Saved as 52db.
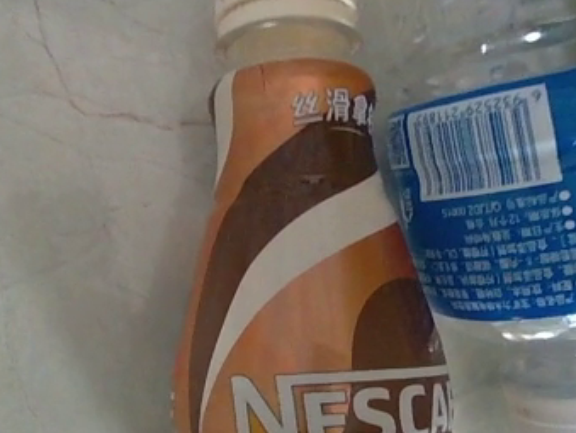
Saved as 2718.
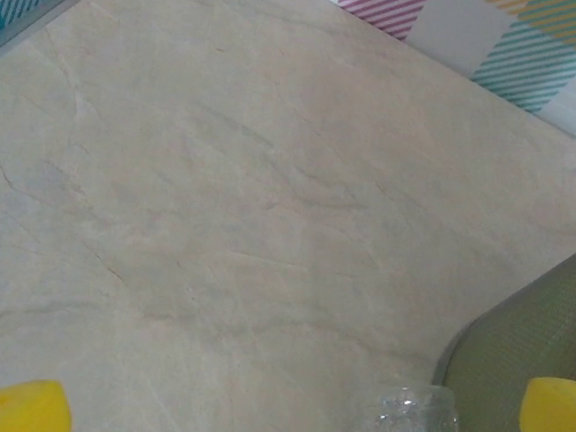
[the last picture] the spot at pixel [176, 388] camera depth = 11.1 in
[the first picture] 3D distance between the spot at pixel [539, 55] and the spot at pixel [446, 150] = 1.0 in
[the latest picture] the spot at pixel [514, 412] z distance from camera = 9.1 in
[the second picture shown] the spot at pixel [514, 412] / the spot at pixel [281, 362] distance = 5.7 in
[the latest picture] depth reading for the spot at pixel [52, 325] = 11.1 in
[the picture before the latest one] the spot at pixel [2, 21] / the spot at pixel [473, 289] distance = 4.6 in
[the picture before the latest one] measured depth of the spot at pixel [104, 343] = 6.0 in
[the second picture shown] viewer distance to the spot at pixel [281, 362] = 12.0 in
